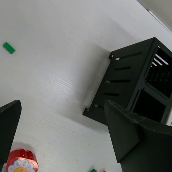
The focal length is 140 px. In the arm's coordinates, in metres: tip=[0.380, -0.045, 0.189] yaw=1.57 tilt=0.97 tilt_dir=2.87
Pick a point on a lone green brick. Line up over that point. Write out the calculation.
Lone green brick: pixel (9, 47)
Spot straight below the gripper: (36, 97)
Error right in the image ≈ -0.058 m
Error up in the image ≈ 0.105 m
Image right, in the arm's axes = (cos(yaw), sin(yaw)) = (cos(1.57), sin(1.57)) = (0.001, 1.000)
Image up, in the arm's axes = (-sin(yaw), cos(yaw)) = (-1.000, 0.001)
Move = error right × image right + error up × image up = -0.058 × (0.001, 1.000) + 0.105 × (-1.000, 0.001) = (-0.105, -0.058) m
New position = tip + move = (0.380, -0.045) + (-0.105, -0.058) = (0.275, -0.103) m
Distance to move = √((-0.105)² + (-0.058)²) = 0.120 m
Lined up before moving (within 0.02 m)? 0.120 ≥ 0.02, so no
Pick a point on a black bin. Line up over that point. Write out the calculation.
Black bin: pixel (137, 82)
Spot straight below the gripper: (36, 97)
Error right in the image ≈ 0.158 m
Error up in the image ≈ 0.027 m
Image right, in the arm's axes = (cos(yaw), sin(yaw)) = (cos(1.57), sin(1.57)) = (0.001, 1.000)
Image up, in the arm's axes = (-sin(yaw), cos(yaw)) = (-1.000, 0.001)
Move = error right × image right + error up × image up = 0.158 × (0.001, 1.000) + 0.027 × (-1.000, 0.001) = (-0.027, 0.158) m
New position = tip + move = (0.380, -0.045) + (-0.027, 0.158) = (0.353, 0.113) m
Distance to move = √((-0.027)² + 0.158²) = 0.160 m
Lined up before moving (within 0.02 m)? 0.160 ≥ 0.02, so no
